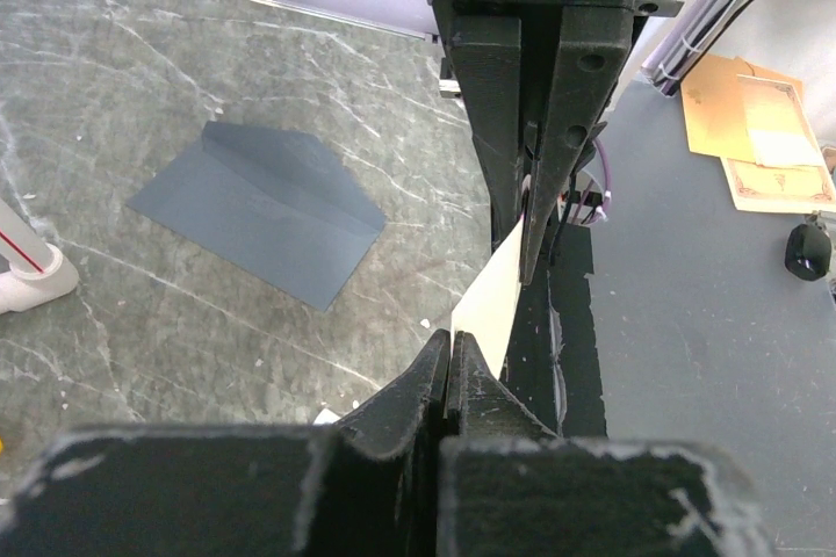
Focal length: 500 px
To line up with the envelope near column 259, row 215, the gripper must shift left.
The remaining forward travel before the fingers are even with the envelope near column 259, row 215 is 30 centimeters.
